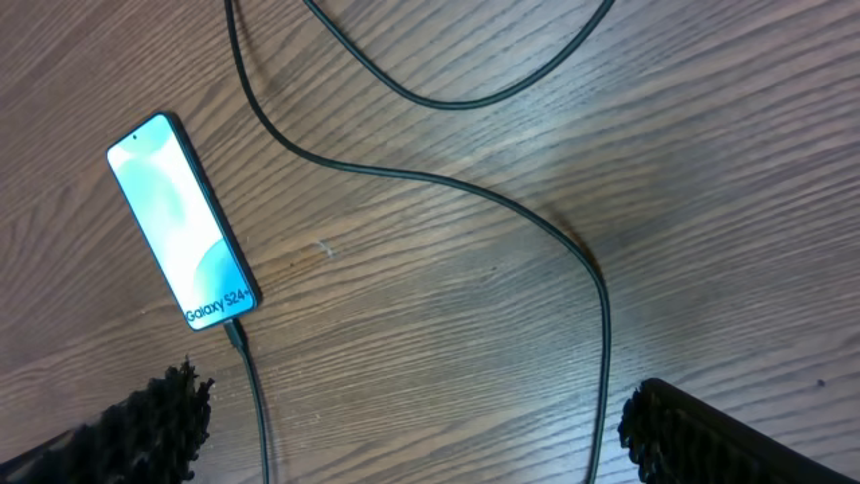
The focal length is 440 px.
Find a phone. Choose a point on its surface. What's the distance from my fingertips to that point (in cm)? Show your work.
Where the fingertips would meet: at (424, 400), depth ≈ 9.5 cm
Phone: at (153, 162), depth ≈ 32.0 cm
Ahead = object depth - fingertip depth = 32.0 - 9.5 = 22.5 cm
Right of the fingertips ≈ -20.1 cm
Down from the fingertips ≈ -9.3 cm
Straight-line distance = √(ahead² + right² + down²) = √(22.5² + (-20.1)² + (-9.3)²) = 31.6 cm
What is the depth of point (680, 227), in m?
0.235
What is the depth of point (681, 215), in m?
0.233
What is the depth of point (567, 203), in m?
0.249
